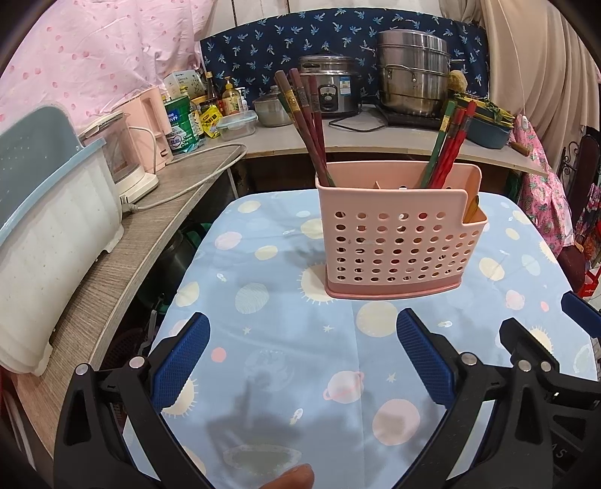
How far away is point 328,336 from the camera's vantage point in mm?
238

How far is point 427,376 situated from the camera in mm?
71

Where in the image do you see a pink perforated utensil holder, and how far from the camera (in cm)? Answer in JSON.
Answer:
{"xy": [398, 241], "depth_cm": 21.0}

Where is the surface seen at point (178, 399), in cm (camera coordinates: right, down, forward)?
(-13.8, 17.5, 19.1)

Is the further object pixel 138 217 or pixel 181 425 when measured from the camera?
pixel 138 217

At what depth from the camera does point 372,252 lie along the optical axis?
221 millimetres

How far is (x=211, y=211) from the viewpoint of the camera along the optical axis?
2.180 ft

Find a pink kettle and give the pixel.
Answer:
[150,124]

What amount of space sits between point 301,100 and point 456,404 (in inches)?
8.80

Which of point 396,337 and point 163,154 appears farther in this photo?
point 163,154

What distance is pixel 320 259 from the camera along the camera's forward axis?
12.82 inches

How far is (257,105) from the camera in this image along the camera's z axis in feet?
2.421

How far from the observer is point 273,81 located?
3.146 feet

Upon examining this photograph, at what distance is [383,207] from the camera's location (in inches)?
7.24

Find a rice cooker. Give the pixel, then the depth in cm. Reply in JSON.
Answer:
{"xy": [331, 87], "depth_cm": 69.1}

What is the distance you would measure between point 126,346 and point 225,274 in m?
0.421

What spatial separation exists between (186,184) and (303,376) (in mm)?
426

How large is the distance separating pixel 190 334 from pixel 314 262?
244mm

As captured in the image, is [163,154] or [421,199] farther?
[163,154]

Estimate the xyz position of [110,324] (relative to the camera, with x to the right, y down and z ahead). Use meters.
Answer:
(-0.237, 0.100, 0.202)

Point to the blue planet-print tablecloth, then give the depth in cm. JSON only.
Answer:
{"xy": [286, 339], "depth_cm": 24.3}
